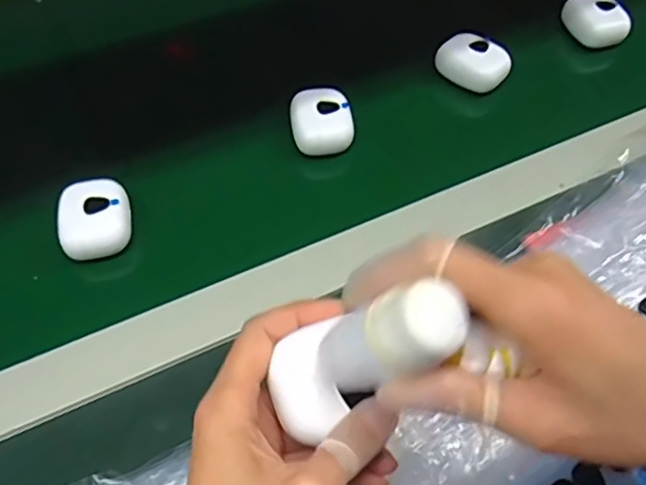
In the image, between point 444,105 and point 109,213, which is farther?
point 444,105

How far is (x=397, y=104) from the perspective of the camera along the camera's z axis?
0.538 m

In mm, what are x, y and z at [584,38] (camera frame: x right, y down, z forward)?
(237, -185, 546)

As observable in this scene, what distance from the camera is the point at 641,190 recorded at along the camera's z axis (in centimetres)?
38.8

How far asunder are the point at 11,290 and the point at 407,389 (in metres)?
0.315

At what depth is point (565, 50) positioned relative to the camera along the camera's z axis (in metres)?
0.584

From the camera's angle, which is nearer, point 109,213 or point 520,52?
point 109,213

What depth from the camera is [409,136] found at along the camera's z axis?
544mm

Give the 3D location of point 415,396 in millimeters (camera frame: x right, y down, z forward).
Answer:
(31, 51, 198)

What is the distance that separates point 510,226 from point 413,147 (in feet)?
0.508

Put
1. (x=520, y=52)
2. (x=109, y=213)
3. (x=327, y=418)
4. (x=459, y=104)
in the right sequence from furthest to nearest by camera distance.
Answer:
(x=520, y=52) > (x=459, y=104) > (x=109, y=213) > (x=327, y=418)

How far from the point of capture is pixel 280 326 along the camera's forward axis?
240mm

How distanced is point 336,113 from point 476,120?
14.1 cm

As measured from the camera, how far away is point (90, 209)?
402 mm

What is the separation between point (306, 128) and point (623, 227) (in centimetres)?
22.9

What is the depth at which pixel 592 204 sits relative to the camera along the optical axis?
1.291 feet

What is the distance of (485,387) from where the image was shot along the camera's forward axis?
19.9 cm

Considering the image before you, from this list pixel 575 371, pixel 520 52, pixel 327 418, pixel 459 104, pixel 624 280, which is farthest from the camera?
pixel 520 52

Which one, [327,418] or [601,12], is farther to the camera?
[601,12]

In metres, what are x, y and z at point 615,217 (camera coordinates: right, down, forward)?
(0.187, -0.016, 0.387)

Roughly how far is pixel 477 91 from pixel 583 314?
360 mm

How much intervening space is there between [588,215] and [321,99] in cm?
21.1

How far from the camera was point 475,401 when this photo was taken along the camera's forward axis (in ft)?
0.644
